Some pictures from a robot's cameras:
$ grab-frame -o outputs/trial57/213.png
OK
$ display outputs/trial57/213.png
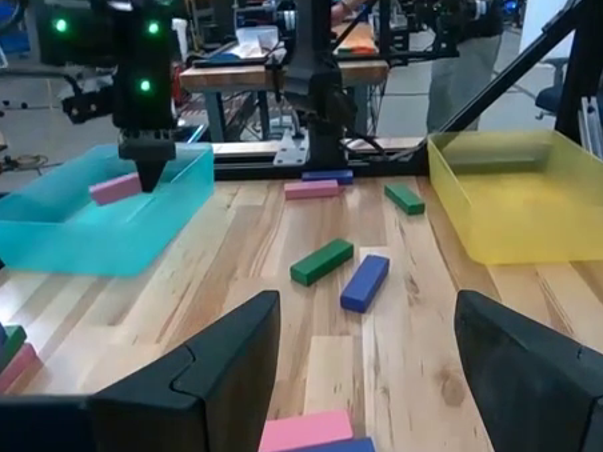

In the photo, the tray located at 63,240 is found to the left of the gripper.
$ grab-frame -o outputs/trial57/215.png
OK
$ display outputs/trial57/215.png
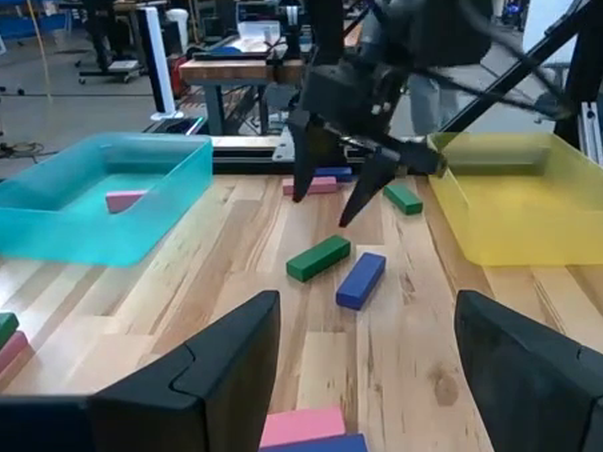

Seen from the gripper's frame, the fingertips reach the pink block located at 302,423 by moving 31 millimeters left, 154 millimeters down and 126 millimeters forward.
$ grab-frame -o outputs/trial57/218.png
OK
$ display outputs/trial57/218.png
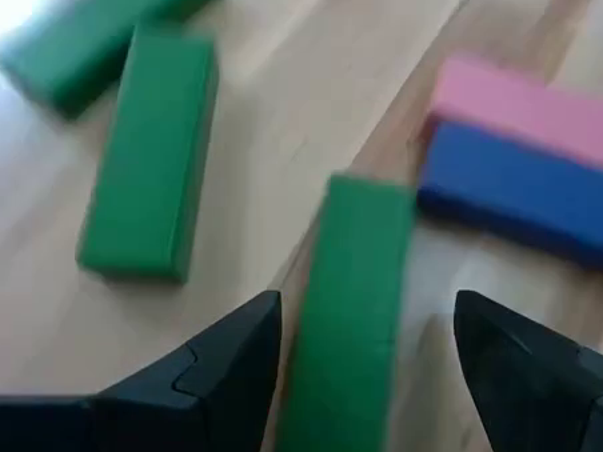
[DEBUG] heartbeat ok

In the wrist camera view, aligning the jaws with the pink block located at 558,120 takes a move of 56 millimeters right and 44 millimeters up.
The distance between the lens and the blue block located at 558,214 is 116 millimeters.
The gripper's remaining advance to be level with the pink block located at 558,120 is 35 millimeters.
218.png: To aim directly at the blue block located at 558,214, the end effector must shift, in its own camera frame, up.
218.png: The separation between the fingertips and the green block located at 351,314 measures 9 millimeters.
